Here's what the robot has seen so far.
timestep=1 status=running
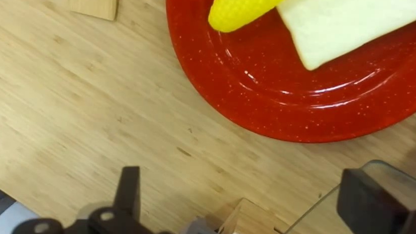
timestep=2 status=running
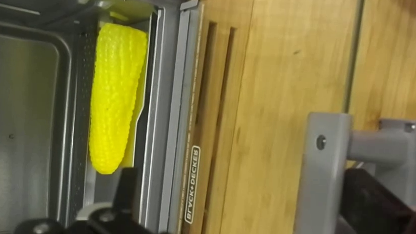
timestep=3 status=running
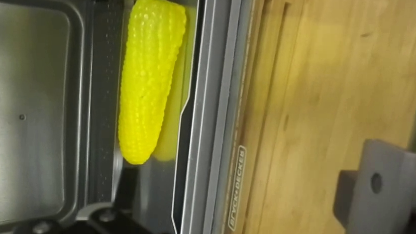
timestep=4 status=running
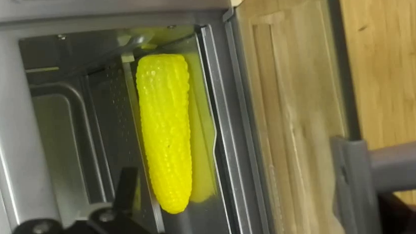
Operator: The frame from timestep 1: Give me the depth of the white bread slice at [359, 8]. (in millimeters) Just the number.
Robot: 307
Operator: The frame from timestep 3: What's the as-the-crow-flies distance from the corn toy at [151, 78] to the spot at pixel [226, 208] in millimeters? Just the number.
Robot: 134
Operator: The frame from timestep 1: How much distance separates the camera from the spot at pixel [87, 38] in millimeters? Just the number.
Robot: 413
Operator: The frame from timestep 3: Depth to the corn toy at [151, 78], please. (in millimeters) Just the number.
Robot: 326
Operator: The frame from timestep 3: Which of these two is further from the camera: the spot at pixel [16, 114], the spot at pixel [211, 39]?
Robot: spot at pixel [16, 114]
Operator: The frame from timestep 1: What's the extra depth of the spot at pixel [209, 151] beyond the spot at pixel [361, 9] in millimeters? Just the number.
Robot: 122
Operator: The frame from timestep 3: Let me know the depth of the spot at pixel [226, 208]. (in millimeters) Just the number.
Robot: 330
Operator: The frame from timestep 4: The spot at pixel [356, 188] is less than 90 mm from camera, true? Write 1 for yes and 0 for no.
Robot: 0
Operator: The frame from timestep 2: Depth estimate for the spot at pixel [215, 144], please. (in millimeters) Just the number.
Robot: 366
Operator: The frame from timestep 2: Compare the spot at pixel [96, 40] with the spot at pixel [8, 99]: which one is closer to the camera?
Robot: spot at pixel [96, 40]
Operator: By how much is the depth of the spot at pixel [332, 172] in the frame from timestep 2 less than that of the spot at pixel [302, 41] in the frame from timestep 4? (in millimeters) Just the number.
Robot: 153
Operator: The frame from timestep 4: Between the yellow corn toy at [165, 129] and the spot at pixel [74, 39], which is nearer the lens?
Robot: spot at pixel [74, 39]
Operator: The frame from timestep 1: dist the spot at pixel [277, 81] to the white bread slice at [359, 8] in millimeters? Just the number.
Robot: 97
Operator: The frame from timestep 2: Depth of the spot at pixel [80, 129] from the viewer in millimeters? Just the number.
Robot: 462
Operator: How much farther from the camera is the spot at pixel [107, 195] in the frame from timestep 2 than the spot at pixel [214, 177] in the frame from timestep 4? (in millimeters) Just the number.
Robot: 59
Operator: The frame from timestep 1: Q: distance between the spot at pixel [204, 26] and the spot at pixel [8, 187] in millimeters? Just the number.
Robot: 407
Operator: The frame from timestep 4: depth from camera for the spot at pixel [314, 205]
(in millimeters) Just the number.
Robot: 343
